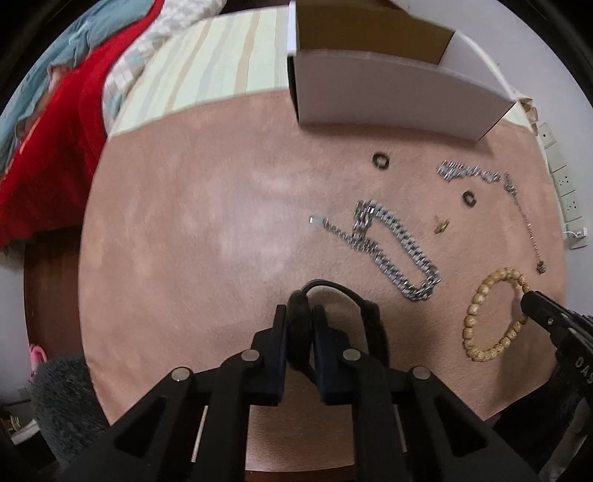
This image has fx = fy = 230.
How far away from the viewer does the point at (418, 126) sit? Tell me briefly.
Around 15.7 cm.

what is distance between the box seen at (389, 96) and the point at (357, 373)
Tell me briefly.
Around 17.9 cm, point to point.

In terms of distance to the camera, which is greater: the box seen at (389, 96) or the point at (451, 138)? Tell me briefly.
The point at (451, 138) is more distant.

